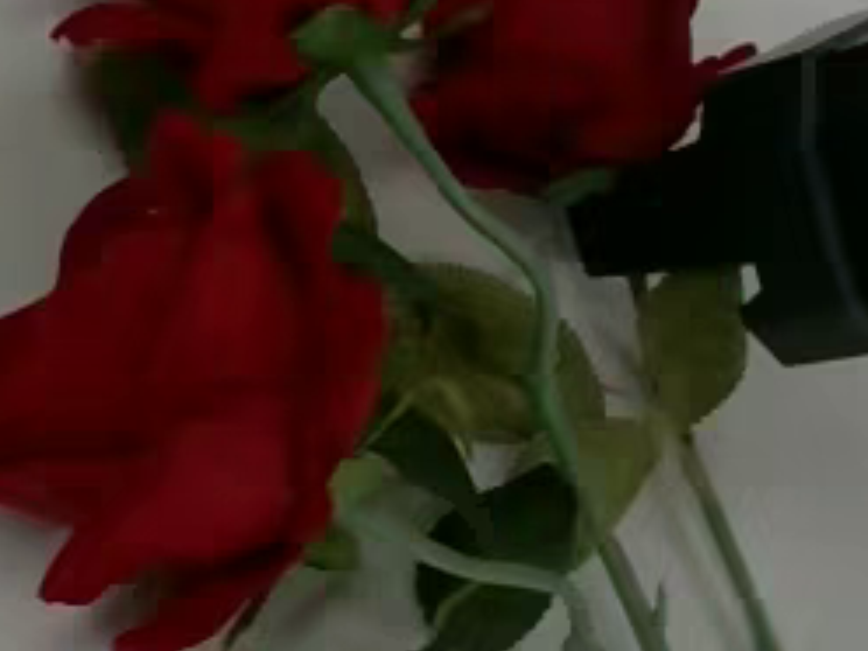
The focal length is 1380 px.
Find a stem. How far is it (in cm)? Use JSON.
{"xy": [698, 481], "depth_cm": 37.5}
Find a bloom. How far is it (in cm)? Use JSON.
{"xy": [537, 61], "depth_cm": 30.2}
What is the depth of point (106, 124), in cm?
29.8
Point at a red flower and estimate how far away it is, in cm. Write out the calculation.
Position in the image: (197, 369)
Endpoints: (66, 528), (337, 216)
Size in pixels = √((337 - 66)² + (528 - 216)²) = 413 px
Actual size ≈ 6.9 cm
Distance from the camera = focal length × actual size / size in pixels = 1380 × 6.9 / 413 = 23.1 cm
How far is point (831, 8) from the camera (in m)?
0.490
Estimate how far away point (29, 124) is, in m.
0.287
